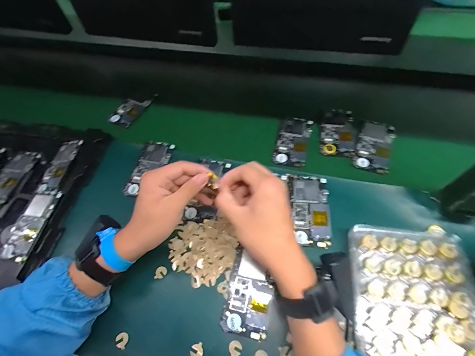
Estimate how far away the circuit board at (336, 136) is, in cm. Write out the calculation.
Edge pixels: (338, 109), (338, 156)
Physical size ≈ 9.4 cm
Size in pixels = 156 − 109 = 47 px
Focal length ≈ 250 px
Depth = focal length × physical size ÷ size in pixels = 250 × 9.4 ÷ 47 = 50.0 cm
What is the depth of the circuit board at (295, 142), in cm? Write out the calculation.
Edge pixels: (298, 118), (287, 166)
Physical size ≈ 10.0 cm
Size in pixels = √((298 − 287)² + (166 − 118)²) = 49 px
Depth = focal length × physical size ÷ size in pixels = 250 × 10.0 ÷ 49 = 51.0 cm
